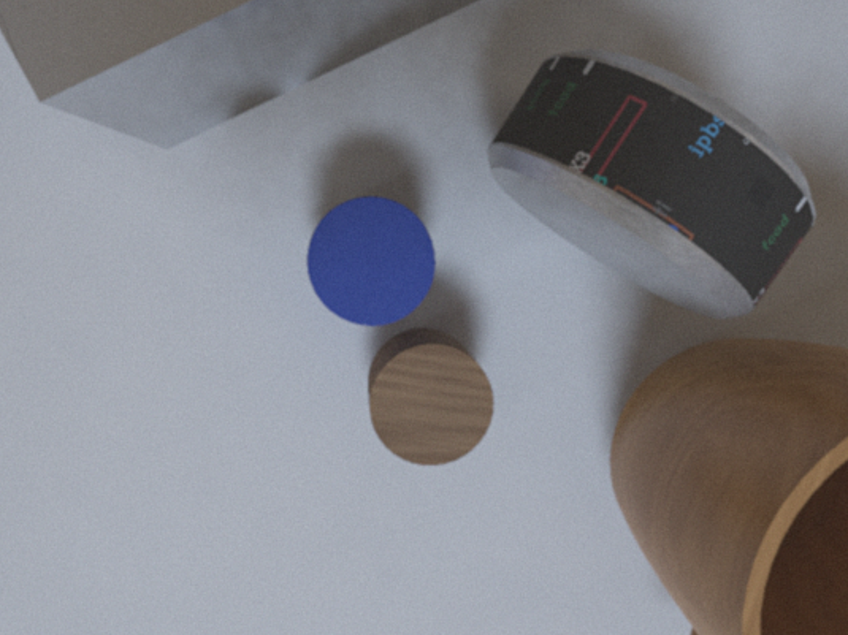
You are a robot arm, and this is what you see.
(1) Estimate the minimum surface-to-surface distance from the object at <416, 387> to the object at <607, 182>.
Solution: 1.9 inches
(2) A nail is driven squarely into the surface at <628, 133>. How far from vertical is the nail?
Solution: 29°
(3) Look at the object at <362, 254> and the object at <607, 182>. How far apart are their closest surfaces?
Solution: 0.9 inches
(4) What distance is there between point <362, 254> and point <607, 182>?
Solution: 3.0 inches
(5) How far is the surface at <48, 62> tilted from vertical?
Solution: 90°
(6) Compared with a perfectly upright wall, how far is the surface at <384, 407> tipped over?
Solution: 90°
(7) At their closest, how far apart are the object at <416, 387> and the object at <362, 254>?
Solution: 0.3 inches
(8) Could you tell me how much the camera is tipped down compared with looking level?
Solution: 81°
